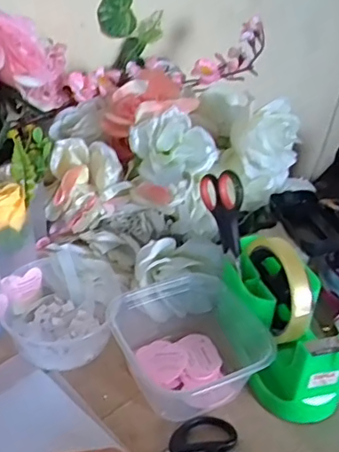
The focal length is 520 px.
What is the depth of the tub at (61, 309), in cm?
50.6
